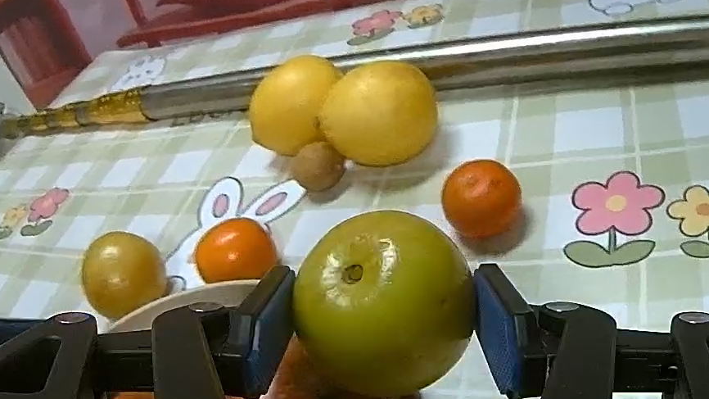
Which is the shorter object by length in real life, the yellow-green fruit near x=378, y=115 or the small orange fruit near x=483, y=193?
small orange fruit

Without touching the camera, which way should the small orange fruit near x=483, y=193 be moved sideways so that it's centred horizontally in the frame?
left

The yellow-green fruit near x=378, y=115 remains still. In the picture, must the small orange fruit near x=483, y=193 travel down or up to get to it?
up

